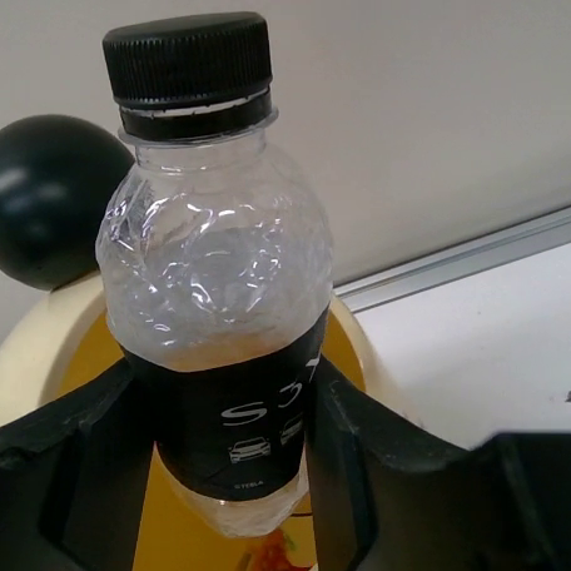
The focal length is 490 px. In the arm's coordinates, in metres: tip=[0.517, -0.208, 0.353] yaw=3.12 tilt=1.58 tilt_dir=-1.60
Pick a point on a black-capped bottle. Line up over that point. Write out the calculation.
Black-capped bottle: at (213, 251)
Where the gripper would land: (230, 360)
Offset right in the image ≈ 0.025 m (measured in the arm's xy plane; from this camera angle, the point appears left of the landing spot)
Offset up in the image ≈ -0.012 m (measured in the arm's xy plane; from this camera angle, the point appears above the landing spot)
Image right, in the arm's axes = (cos(yaw), sin(yaw)) = (cos(3.12), sin(3.12)) = (-1.000, 0.022)
Image up, in the arm's axes = (-sin(yaw), cos(yaw)) = (-0.022, -1.000)
Move = offset right × image right + offset up × image up = 0.025 × (-1.000, 0.022) + (-0.012) × (-0.022, -1.000) = (-0.025, 0.013) m
New position = tip + move = (0.517, -0.208) + (-0.025, 0.013) = (0.492, -0.195) m
Distance to move = √((-0.025)² + 0.013²) = 0.028 m
Already lined up (within 0.02 m)? 0.028 ≥ 0.02, so no
